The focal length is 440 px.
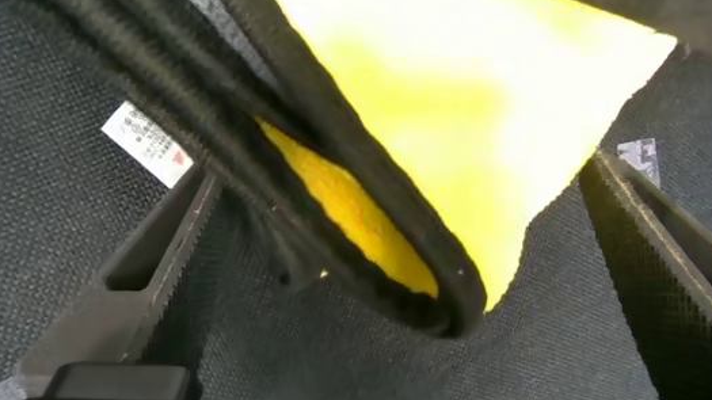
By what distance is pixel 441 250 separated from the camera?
9.4 centimetres

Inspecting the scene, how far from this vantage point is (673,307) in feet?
0.274

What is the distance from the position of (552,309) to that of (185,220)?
0.148 m

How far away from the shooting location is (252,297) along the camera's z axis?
5.15 inches

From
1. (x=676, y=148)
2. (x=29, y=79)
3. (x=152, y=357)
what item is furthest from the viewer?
(x=676, y=148)

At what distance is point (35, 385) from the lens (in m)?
0.065

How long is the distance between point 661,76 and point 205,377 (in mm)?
203

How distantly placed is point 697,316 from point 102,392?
3.89 inches

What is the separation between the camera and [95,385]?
62 mm

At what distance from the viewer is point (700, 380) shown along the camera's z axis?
7.7 cm

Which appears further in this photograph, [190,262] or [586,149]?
[586,149]

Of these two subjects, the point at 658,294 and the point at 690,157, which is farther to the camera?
the point at 690,157

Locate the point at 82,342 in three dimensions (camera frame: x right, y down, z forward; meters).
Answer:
(-0.045, 0.023, 0.070)

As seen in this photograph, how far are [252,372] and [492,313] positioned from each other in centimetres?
9.0

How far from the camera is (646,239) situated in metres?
0.090

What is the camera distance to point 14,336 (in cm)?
11.1

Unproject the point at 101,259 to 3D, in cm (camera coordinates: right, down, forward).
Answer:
(-6.8, 1.6, 11.6)

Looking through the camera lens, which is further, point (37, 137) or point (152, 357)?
point (37, 137)

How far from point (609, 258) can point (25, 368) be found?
0.122 m

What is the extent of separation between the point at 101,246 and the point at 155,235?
3.3cm

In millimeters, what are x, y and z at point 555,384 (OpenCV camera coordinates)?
(85, 79, 183)

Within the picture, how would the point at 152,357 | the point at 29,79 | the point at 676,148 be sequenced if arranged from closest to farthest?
1. the point at 152,357
2. the point at 29,79
3. the point at 676,148

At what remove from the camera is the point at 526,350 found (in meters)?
0.175
